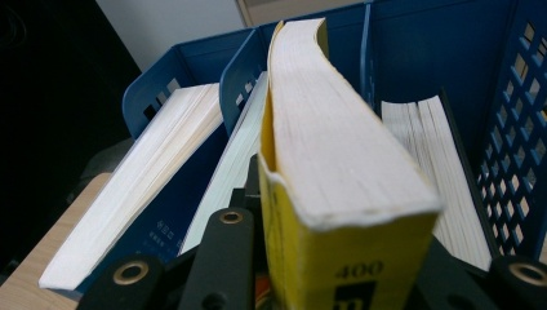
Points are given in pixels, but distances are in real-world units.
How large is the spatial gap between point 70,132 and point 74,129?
23mm

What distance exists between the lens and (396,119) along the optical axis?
0.624 ft

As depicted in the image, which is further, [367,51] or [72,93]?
[72,93]

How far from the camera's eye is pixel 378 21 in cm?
19.0

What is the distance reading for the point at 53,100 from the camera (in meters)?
1.357

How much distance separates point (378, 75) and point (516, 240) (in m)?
0.139

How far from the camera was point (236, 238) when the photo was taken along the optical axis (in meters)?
0.066

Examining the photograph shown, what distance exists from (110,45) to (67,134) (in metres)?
0.514

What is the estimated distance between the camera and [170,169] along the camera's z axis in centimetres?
16.8

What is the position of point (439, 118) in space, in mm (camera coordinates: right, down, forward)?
(107, -23, 178)

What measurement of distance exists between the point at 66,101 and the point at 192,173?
160.6 cm

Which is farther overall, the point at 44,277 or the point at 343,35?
the point at 343,35

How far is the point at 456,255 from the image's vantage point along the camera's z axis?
0.119 meters

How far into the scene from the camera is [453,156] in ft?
0.506

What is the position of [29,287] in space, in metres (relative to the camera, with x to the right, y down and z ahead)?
(-0.413, 0.224, 0.472)

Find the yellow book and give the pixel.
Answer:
(342, 149)

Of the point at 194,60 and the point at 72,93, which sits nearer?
the point at 194,60

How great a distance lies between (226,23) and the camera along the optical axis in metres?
1.396
